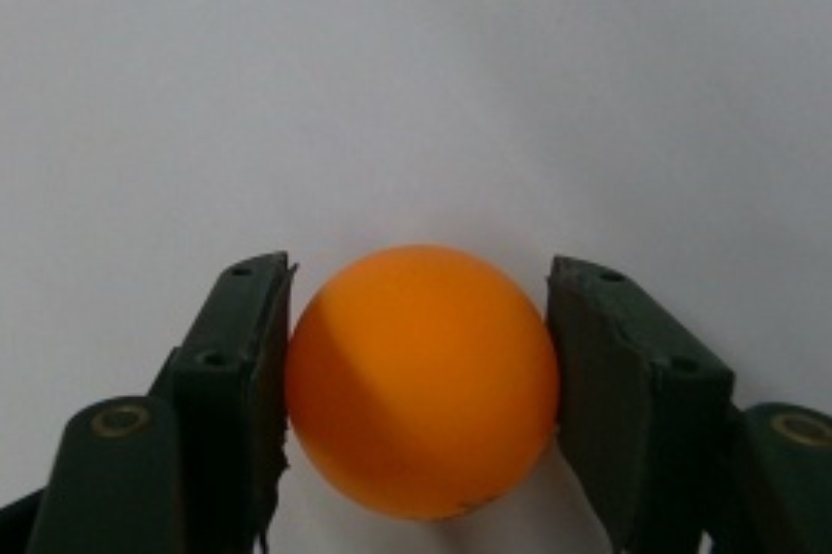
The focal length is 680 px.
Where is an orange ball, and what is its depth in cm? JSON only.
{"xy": [422, 363], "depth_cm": 7.7}
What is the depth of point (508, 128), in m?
0.135
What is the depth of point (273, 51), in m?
0.150
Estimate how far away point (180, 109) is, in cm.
15.0
